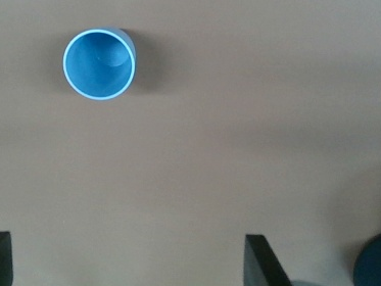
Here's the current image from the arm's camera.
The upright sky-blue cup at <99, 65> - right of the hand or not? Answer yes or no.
No
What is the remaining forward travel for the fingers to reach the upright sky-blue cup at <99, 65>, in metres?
Still 0.372 m.
